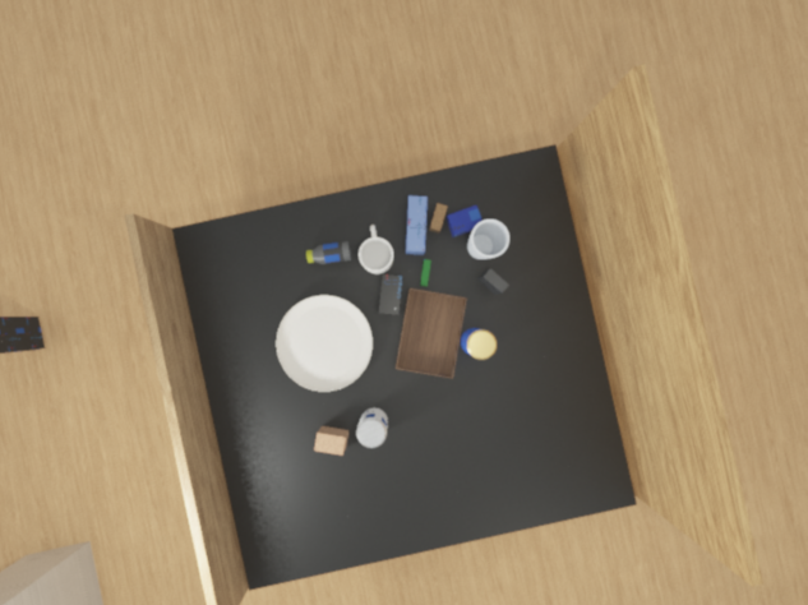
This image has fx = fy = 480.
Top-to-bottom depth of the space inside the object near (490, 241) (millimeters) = 120
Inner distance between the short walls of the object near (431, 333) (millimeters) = 191
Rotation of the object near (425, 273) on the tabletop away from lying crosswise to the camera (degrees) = 82
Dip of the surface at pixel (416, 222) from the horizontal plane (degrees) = 0
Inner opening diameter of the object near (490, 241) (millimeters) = 76
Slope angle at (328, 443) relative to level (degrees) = 0
